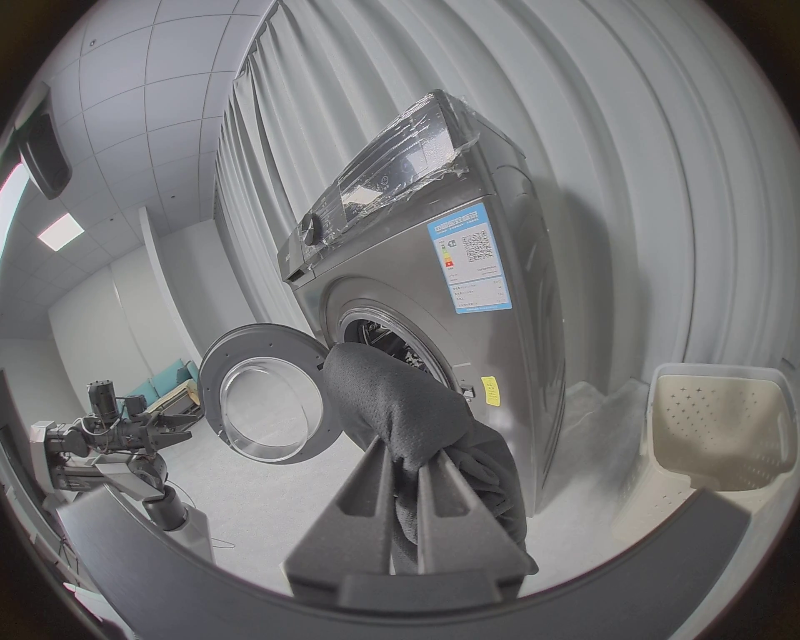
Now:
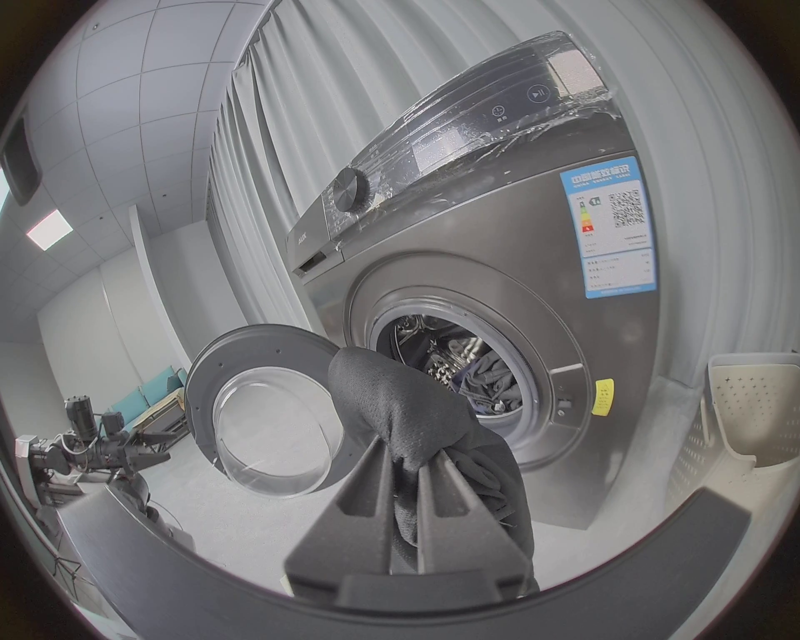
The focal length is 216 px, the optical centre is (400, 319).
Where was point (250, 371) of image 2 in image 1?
[248, 360]
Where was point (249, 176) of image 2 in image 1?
[251, 184]
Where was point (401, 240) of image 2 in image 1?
[345, 267]
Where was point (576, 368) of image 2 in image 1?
[467, 365]
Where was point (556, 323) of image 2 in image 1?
[445, 331]
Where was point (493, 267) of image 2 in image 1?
[399, 289]
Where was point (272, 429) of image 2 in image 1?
[266, 407]
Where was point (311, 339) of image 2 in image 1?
[297, 336]
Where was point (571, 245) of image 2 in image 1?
[440, 276]
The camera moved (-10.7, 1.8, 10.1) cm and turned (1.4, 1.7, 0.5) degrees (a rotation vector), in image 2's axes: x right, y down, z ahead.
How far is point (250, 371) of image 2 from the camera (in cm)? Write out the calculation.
In image 1: (248, 360)
Lens distortion: too large to triangulate
Estimated depth ≈ 38.4 cm
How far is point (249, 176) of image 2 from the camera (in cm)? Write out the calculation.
In image 1: (251, 184)
Lens distortion: too large to triangulate
Estimated depth ≈ 108.8 cm
